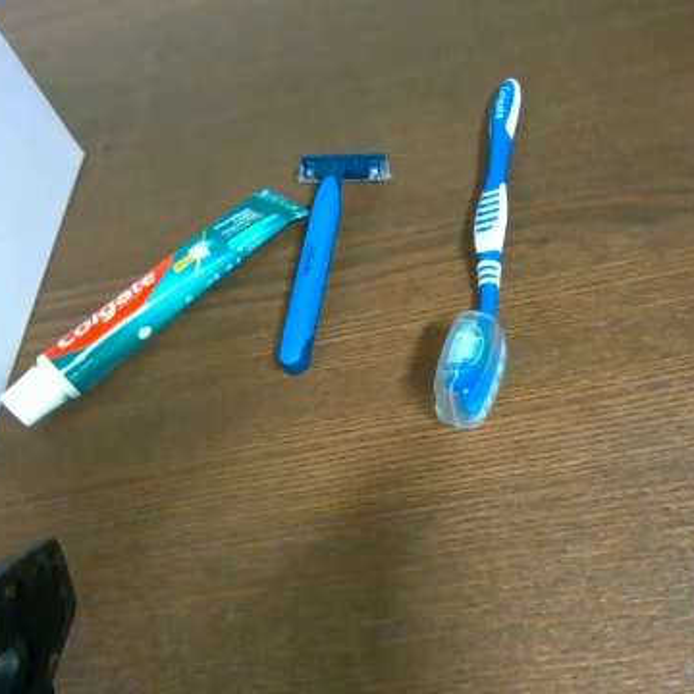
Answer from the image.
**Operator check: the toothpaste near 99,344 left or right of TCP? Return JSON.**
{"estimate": "left"}

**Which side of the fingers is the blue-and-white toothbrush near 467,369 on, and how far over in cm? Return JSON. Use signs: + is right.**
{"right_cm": 3.1}

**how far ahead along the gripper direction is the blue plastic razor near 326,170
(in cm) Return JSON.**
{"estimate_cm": 23.0}

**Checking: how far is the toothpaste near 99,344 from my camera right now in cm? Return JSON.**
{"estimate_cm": 24.4}

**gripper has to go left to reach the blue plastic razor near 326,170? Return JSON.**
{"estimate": true}

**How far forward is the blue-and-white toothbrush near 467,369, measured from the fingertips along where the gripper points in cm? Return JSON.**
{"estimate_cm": 11.3}

